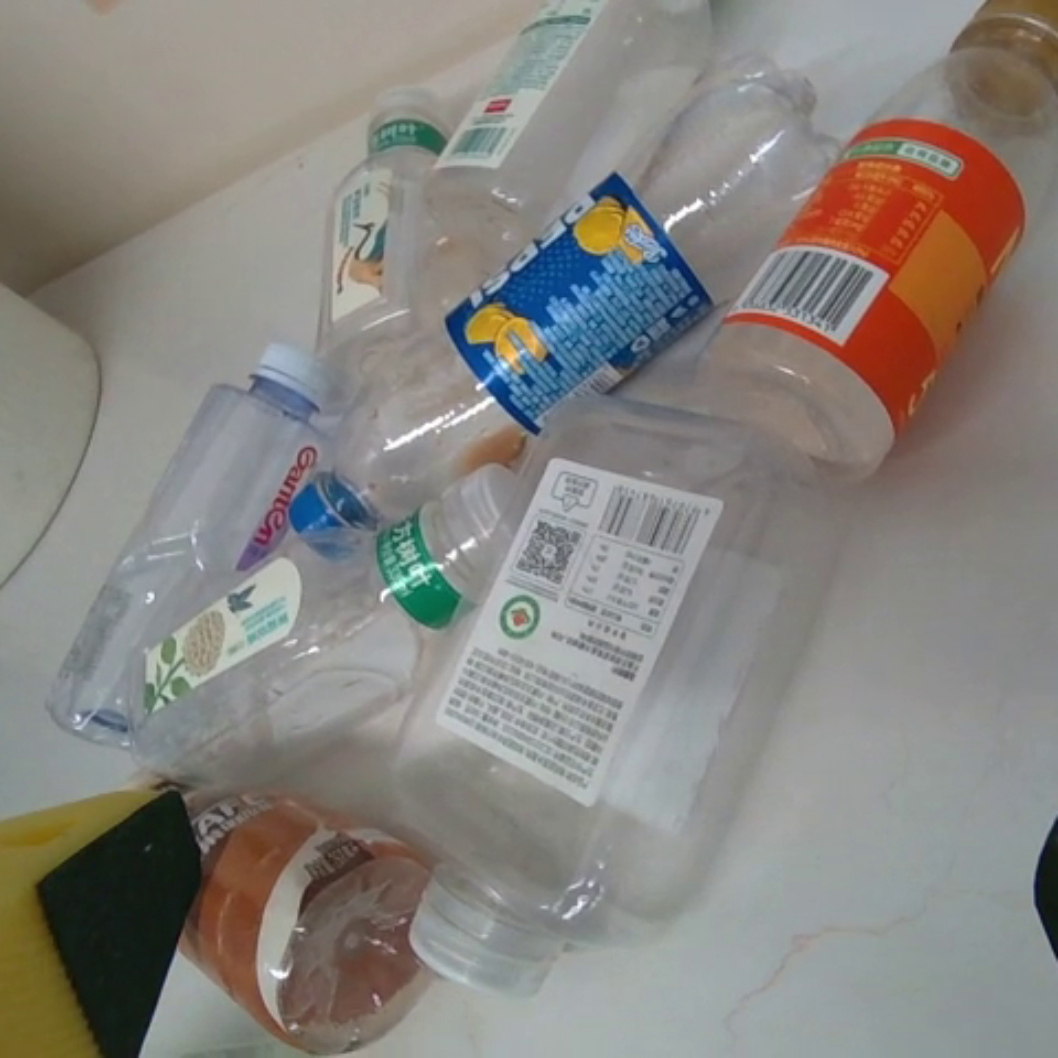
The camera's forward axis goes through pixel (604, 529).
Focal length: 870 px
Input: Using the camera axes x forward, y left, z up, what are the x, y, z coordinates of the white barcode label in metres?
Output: 0.225, 0.004, -0.040
